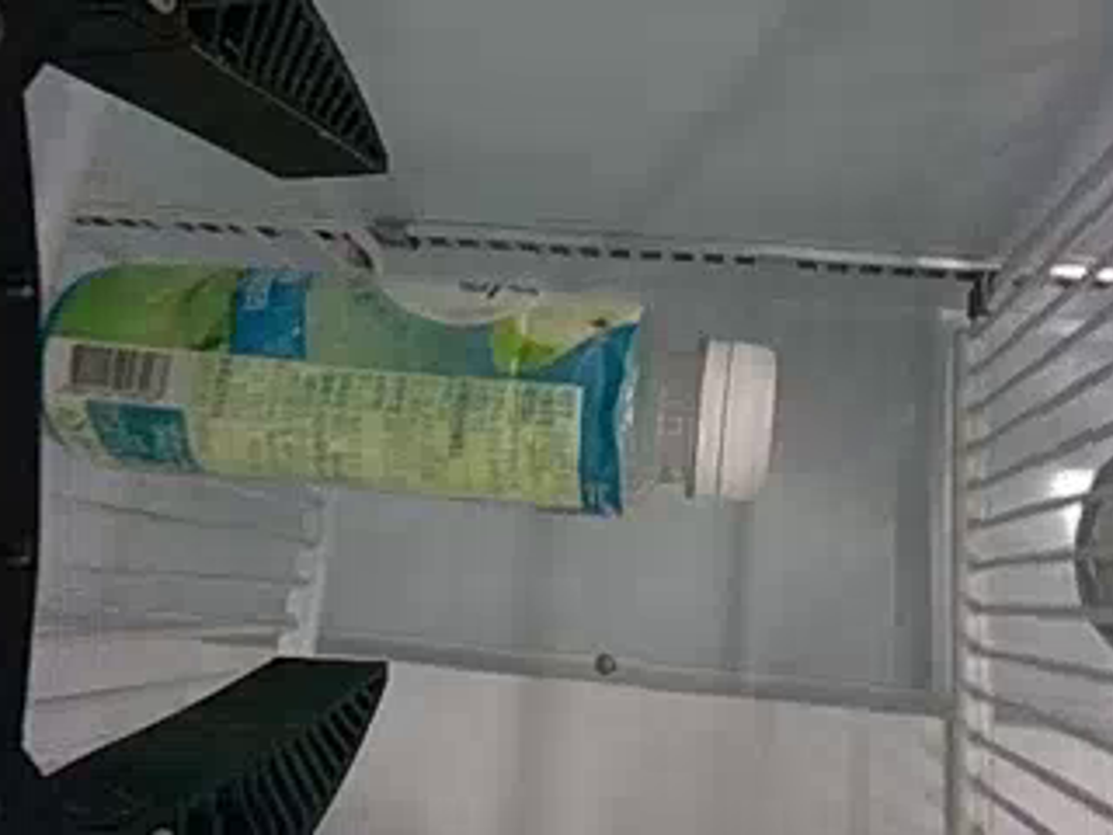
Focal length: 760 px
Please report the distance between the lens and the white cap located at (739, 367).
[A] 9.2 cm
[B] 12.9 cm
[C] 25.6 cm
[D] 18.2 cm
[D]
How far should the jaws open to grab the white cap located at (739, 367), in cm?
1.6 cm
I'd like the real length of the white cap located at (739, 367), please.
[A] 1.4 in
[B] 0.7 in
[A]
